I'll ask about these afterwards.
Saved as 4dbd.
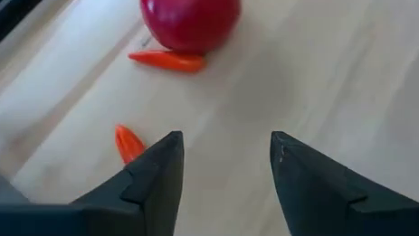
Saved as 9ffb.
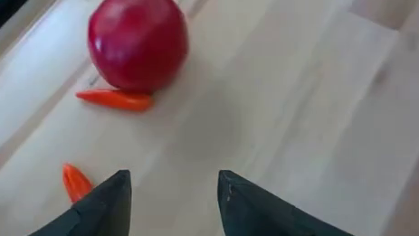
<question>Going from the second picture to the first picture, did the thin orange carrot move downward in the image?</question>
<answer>no</answer>
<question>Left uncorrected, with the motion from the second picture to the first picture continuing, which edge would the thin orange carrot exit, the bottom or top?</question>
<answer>top</answer>
